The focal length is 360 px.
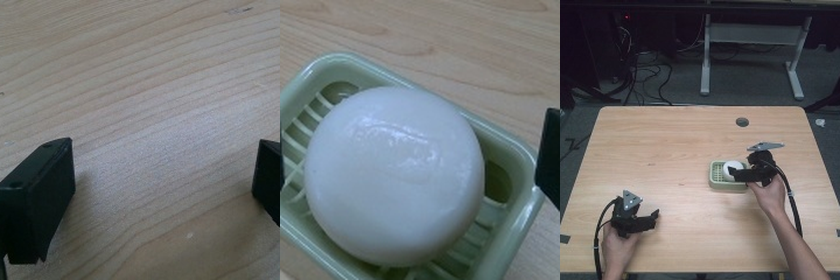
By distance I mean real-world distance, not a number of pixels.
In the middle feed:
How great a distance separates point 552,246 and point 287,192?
11.8 centimetres

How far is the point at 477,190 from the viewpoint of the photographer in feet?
0.406

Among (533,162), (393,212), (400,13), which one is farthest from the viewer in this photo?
(400,13)

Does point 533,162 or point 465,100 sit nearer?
point 533,162

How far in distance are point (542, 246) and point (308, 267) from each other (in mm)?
103

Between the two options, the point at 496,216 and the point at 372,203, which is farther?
the point at 496,216

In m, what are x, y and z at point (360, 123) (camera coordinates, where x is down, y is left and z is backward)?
(-0.006, 0.022, -0.128)

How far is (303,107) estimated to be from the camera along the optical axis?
0.169 m

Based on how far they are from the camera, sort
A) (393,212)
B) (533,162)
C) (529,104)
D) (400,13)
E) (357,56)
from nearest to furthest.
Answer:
(393,212)
(533,162)
(357,56)
(529,104)
(400,13)

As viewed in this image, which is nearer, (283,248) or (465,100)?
(283,248)

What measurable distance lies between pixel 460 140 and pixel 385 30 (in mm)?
123

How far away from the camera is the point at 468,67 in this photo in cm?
20.7

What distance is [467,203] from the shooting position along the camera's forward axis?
0.120 metres

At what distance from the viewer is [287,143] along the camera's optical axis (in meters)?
0.166

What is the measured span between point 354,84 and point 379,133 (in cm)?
5.8

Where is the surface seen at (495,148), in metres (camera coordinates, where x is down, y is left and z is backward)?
(0.003, -0.031, -0.152)

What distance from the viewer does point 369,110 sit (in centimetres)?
13.1

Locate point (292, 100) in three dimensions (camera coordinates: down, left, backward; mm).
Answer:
(-19, 61, -163)

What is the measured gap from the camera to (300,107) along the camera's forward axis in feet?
0.550

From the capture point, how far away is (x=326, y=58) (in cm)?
17.0

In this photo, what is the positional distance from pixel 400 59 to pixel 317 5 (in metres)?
0.077

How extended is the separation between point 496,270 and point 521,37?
0.470ft

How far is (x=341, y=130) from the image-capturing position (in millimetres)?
127
